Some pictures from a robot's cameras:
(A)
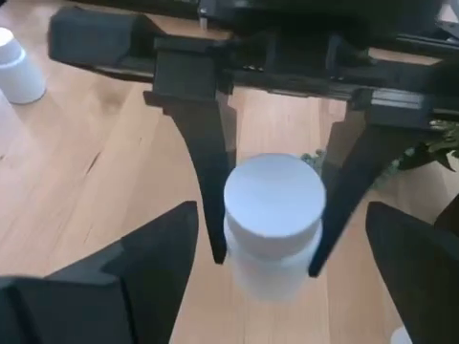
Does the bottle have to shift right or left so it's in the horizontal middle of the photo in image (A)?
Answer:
Right
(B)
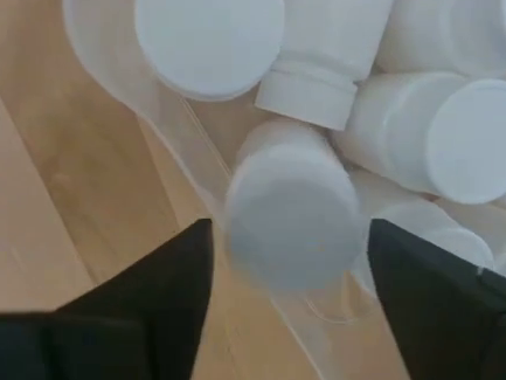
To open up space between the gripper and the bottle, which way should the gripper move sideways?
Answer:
Left
